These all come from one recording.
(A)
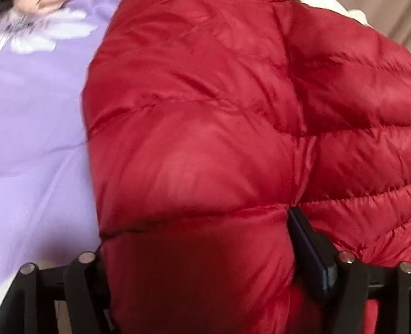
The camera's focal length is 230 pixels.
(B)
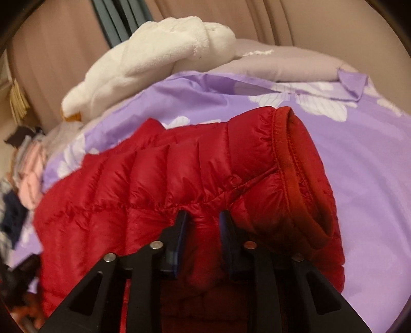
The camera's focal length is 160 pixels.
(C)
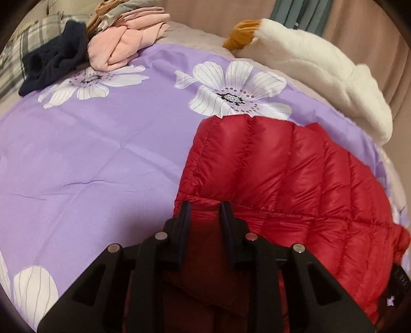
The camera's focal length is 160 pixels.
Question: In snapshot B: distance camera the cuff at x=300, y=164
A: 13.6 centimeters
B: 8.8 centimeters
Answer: B

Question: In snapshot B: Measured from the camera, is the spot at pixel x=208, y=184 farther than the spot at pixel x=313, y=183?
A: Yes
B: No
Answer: A

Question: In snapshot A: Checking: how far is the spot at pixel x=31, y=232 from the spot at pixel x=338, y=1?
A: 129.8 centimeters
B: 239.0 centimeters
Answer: A

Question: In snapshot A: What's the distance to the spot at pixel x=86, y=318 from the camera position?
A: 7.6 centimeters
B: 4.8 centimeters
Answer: B

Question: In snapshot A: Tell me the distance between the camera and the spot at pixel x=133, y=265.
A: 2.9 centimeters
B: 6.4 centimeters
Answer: B

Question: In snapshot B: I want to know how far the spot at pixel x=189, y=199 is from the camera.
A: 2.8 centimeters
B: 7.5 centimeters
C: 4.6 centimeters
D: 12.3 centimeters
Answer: D

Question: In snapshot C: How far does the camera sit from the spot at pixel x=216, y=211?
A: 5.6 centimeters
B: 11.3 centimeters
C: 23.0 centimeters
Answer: B

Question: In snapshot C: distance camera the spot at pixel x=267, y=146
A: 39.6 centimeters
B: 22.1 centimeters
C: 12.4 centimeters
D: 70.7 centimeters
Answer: C

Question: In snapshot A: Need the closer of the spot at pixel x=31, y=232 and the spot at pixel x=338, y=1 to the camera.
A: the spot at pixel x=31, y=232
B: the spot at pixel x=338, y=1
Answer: A

